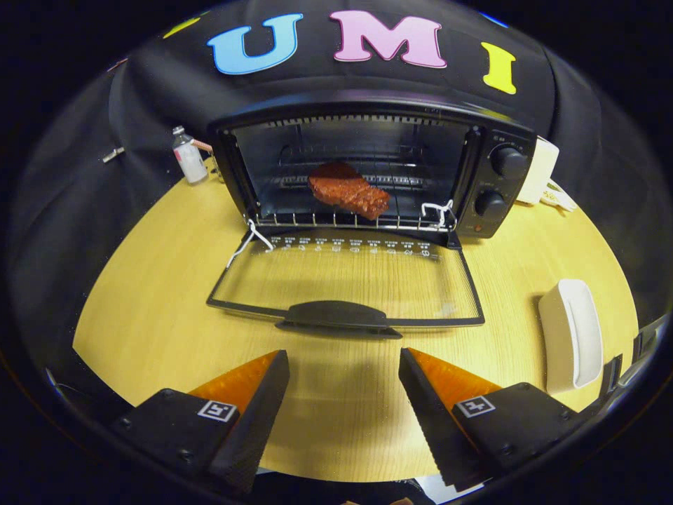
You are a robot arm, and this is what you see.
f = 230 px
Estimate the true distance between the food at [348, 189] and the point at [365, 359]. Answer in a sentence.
I get 18.4cm.
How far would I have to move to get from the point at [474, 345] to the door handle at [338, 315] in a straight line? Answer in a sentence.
It comes to 13.2cm.
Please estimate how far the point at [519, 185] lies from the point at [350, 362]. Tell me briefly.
Somewhere around 26.2cm.
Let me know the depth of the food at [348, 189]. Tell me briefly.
About 22.4cm.
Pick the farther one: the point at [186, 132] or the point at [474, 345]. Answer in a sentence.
The point at [186, 132] is the more distant one.
